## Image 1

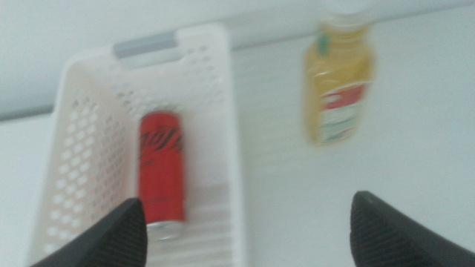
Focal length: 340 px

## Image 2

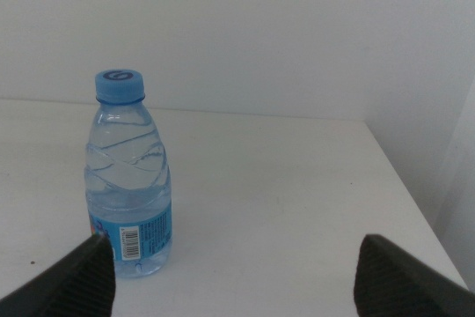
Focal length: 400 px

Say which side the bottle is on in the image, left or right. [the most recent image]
left
